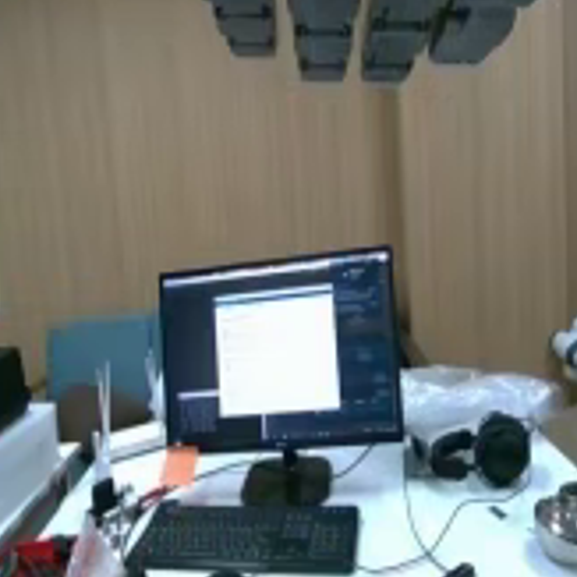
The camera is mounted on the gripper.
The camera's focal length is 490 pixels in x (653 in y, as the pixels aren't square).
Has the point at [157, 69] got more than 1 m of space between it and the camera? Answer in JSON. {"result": true}
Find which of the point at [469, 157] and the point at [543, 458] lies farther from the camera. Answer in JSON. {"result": "point at [469, 157]"}
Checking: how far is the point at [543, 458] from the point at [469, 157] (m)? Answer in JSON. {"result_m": 1.71}
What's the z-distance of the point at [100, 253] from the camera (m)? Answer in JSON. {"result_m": 2.79}
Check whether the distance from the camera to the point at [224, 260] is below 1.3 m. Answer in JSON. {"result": false}
